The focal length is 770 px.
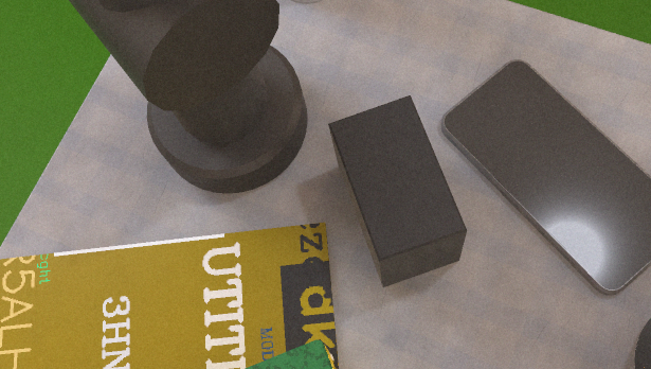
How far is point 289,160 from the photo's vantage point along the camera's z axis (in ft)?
1.542

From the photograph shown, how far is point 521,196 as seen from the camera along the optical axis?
1.473 ft

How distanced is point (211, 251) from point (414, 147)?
143 millimetres

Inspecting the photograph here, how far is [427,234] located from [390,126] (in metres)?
0.062

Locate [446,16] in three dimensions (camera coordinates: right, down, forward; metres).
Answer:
(0.079, -0.109, 0.502)

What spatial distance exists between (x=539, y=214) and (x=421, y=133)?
93 millimetres

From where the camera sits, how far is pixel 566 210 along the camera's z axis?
0.444m

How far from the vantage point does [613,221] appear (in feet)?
1.440

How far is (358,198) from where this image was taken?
15.63 inches

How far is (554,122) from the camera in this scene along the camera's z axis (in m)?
0.462

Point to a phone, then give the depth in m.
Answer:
[565, 176], 0.450 m

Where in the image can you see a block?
(398,191)

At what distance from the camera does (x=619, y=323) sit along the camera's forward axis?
0.428 m

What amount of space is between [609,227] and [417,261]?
11.5 centimetres

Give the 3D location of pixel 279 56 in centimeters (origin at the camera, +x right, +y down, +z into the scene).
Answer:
(-2.8, -7.7, 46.6)

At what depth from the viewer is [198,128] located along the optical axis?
43.2 centimetres
